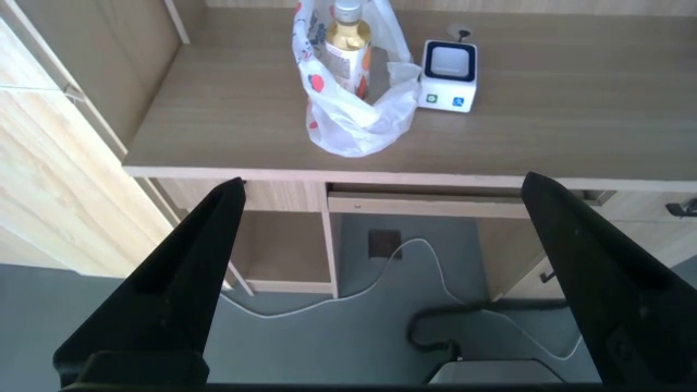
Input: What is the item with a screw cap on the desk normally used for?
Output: It is normally used for holding a liquid, such as a drink.
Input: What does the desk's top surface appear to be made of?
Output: Wood or wood laminate
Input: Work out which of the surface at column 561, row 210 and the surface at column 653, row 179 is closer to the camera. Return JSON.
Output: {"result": "surface at column 561, row 210"}
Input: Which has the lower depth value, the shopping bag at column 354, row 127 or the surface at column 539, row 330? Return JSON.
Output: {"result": "shopping bag at column 354, row 127"}
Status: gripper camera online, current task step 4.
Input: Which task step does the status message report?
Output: Step 4
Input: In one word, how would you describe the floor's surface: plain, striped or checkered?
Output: Plain
